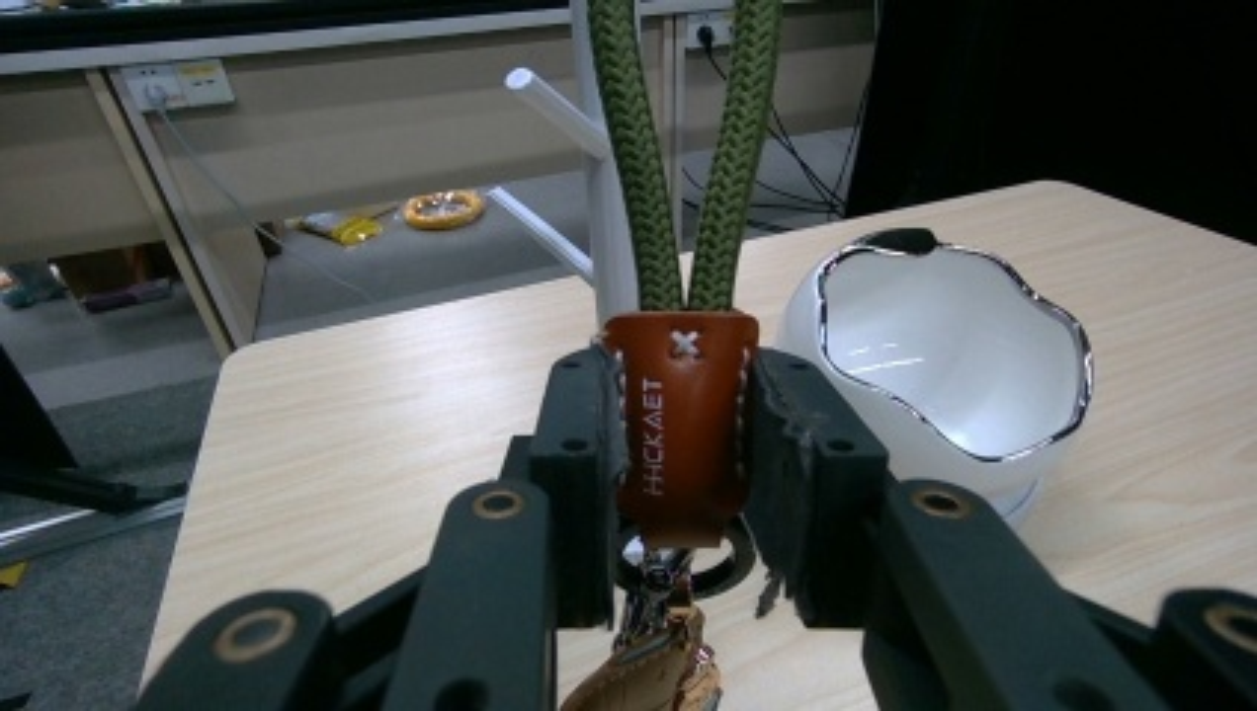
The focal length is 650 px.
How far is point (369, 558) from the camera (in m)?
0.301
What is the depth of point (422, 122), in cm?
138.9
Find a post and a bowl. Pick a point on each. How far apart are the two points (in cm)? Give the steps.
Post: at (600, 179), depth ≈ 20.6 cm
Bowl: at (950, 356), depth ≈ 34.3 cm
Offset in the image plane ≈ 19.0 cm
Depth offset = 34.3 − 20.6 = 13.7 cm
Distance = √(offset in the image plane² + depth offset²) = √(19.0² + 13.7²) = 23.4 cm
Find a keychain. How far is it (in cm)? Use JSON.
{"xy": [680, 425], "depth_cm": 9.5}
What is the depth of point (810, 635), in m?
0.268
